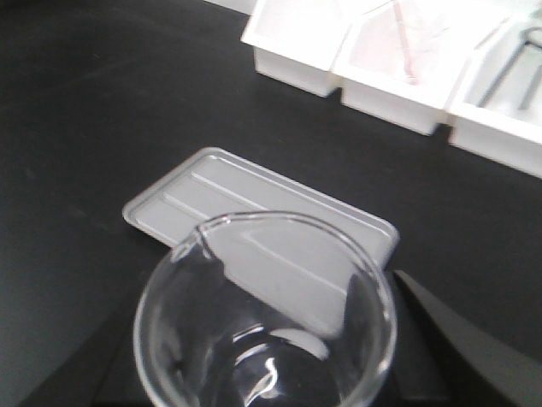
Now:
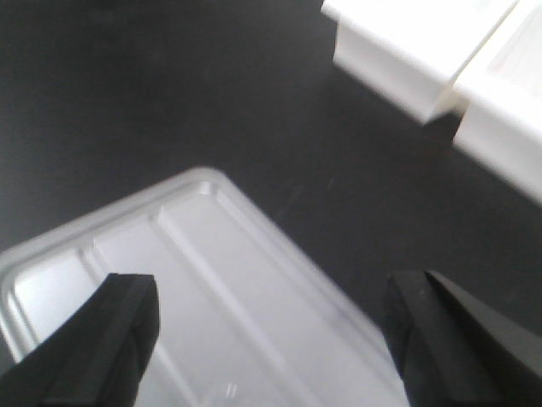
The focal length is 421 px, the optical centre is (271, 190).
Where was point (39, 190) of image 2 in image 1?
[120, 179]
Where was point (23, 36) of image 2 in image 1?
[48, 99]
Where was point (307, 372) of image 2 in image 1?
[296, 218]
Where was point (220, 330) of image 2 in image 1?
[249, 213]
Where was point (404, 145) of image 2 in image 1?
[317, 110]
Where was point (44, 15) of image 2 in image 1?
[51, 83]
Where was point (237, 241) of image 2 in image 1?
[240, 176]
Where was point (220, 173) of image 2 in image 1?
[217, 148]
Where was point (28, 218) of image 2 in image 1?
[123, 192]
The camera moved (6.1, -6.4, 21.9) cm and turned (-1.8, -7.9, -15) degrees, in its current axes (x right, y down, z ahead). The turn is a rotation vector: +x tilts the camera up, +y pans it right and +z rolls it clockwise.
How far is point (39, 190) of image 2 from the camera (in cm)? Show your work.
In image 1: (120, 179)
Lens distortion: small
With the camera's turn undone = (120, 179) rotated by (1.8, 7.9, 15) degrees = (191, 137)
Disparity in x = 191 - 39 = 152 px
Pixels from centre = 191 - 271 = -80 px
Depth = (focal length * move right - pixels from centre * move ahead) / disparity = (421 * 6.1 - (-80) * 21.9) / 152 = (2568.1 - (-1752)) / 152 = 4320.1 / 152 = 28.4 cm
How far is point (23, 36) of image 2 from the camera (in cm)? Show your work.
In image 1: (48, 99)
Lens distortion: small
With the camera's turn undone = (48, 99) rotated by (1.8, 7.9, 15) degrees = (146, 46)
Disparity in x = 146 - 23 = 123 px
Pixels from centre = 146 - 271 = -125 px
Depth = (focal length * move right - pixels from centre * move ahead) / disparity = (421 * 6.1 - (-125) * 21.9) / 123 = (2568.1 - (-2737.5)) / 123 = 5305.6 / 123 = 43.1 cm
